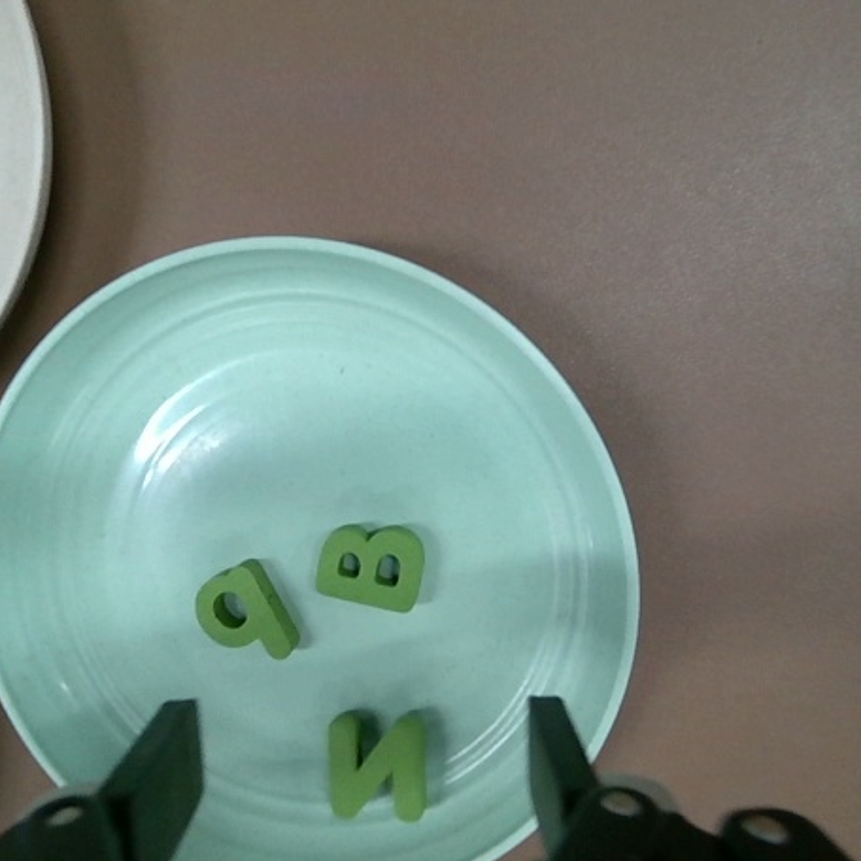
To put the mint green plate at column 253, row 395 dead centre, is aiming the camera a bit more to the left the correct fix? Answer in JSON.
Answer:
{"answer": "yes"}
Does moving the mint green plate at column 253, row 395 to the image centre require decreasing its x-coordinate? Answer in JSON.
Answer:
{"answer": "no"}
